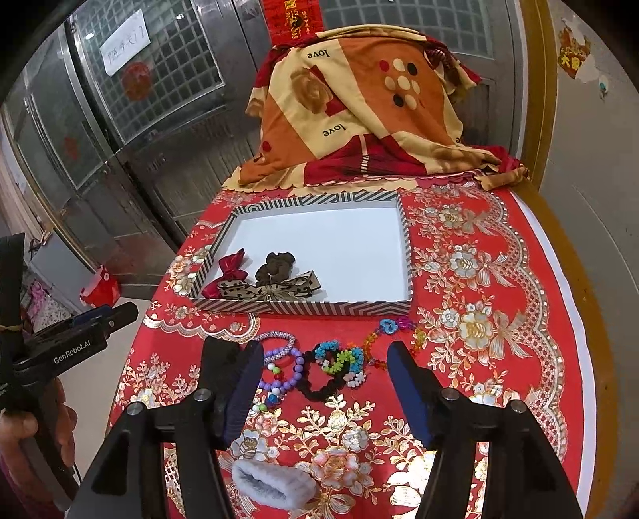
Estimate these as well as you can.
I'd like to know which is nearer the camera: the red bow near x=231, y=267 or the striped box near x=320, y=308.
the striped box

